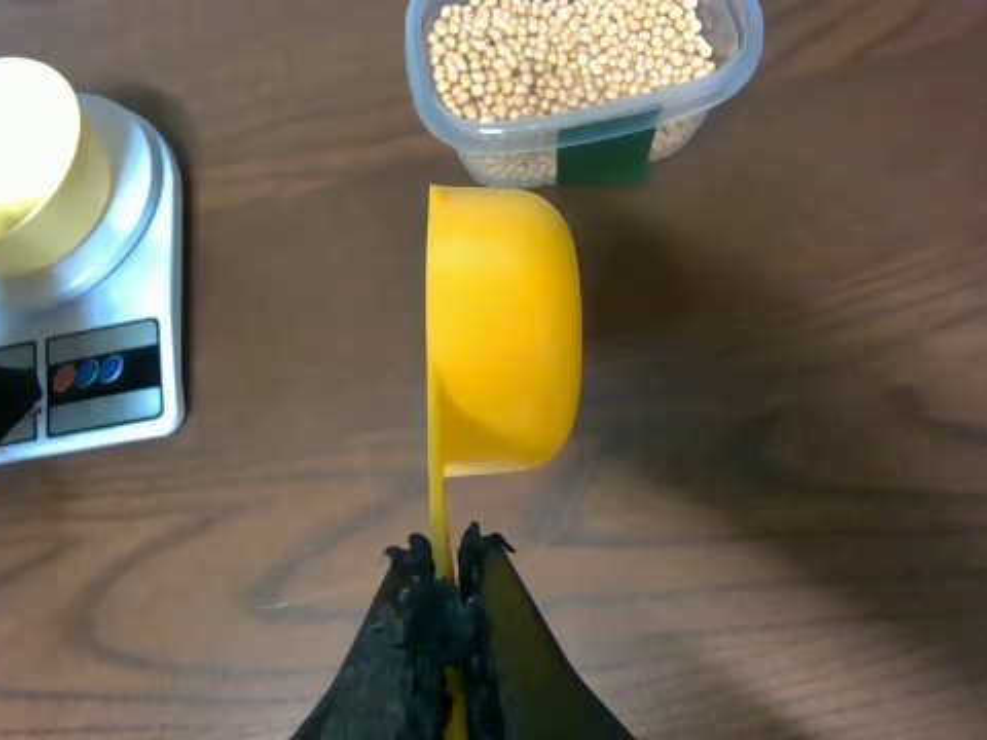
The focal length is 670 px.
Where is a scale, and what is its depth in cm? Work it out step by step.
Location: (72, 319)
Opposite edges: (1, 60), (70, 451)
Apparent size = √((70 - 1)² + (451 - 60)²) = 397 px
Actual size ≈ 20.9 cm
Depth = focal length × actual size / apparent size = 670 × 20.9 / 397 = 35.3 cm
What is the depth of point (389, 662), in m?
0.07
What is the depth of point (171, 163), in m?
0.39
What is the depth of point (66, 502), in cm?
35.2
